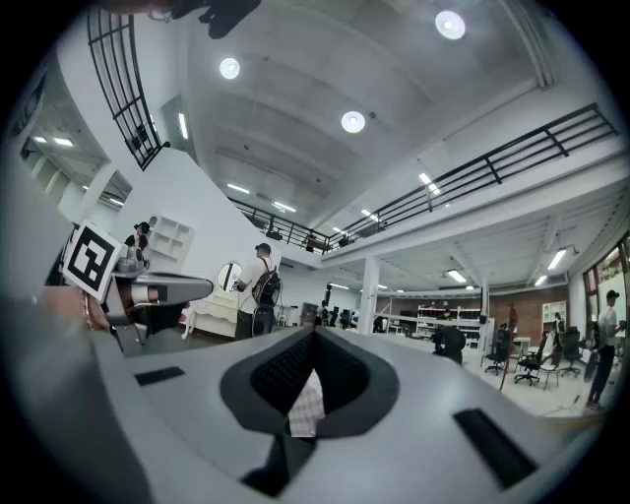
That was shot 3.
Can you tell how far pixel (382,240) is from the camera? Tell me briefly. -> 2.99 m from the camera.
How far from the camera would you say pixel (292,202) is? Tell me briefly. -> It's about 7.91 m away.
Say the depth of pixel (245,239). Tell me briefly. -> It's 3.06 m away.
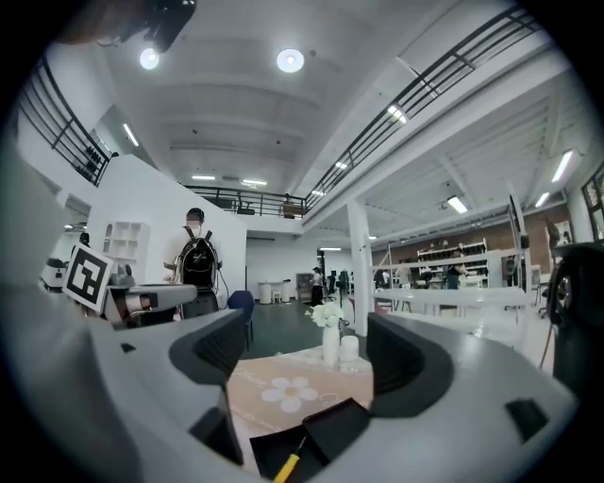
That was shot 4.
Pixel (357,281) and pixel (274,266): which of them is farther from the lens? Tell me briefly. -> That would be pixel (274,266).
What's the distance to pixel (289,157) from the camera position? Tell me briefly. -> About 5.94 m.
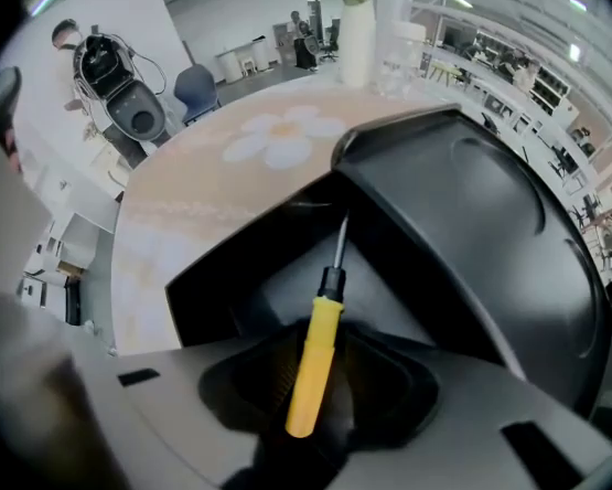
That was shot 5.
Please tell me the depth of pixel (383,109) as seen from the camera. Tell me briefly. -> Approximately 0.23 m.
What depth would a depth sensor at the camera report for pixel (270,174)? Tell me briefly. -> 0.19 m, roughly.
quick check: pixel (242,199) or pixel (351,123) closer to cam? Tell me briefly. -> Looks like pixel (242,199).
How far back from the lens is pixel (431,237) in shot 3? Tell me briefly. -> Looks like 2.04 m.
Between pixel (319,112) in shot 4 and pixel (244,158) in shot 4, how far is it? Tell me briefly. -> Straight line: 3.73 m.
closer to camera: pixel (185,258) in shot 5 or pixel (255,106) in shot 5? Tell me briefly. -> Pixel (185,258) in shot 5 sits closer.
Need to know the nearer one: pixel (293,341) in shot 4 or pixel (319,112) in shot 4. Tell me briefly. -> Pixel (293,341) in shot 4 is nearer.
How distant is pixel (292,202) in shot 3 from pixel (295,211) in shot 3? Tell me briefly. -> Approximately 0.75 m.
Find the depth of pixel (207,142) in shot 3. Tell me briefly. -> Looks like 4.63 m.
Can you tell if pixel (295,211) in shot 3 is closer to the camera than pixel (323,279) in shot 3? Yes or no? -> no
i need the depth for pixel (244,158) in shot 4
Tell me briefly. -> 5.66 m.
